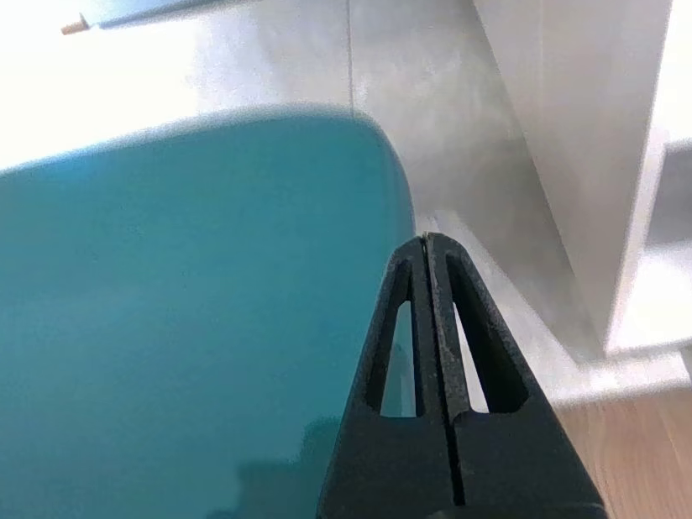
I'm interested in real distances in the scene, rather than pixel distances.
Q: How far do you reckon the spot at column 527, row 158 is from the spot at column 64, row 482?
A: Straight line: 1.093 m.
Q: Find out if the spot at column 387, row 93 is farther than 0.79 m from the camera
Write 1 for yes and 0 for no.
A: 1
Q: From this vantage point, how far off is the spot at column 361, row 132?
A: It's roughly 0.308 m from the lens.
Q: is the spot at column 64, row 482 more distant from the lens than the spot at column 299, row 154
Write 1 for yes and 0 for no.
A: 0
